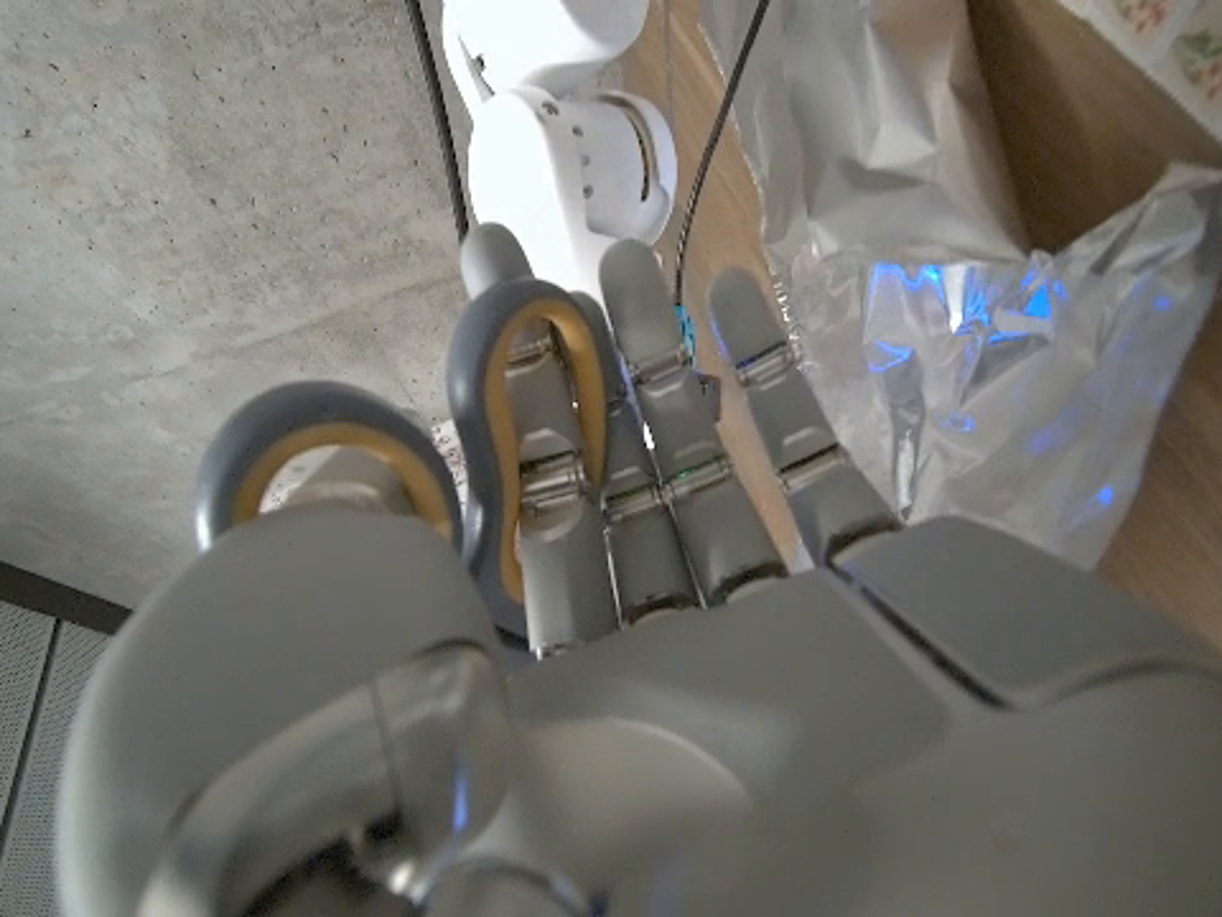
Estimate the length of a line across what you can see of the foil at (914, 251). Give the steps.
Real size ≈ 18.8 cm
Opposite edges: (759, 188), (1178, 360)
Size in pixels = √((1178 - 759)² + (360 - 188)²) = 453 px
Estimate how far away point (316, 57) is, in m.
0.69
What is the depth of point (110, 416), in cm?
104.1
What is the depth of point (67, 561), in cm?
136.1
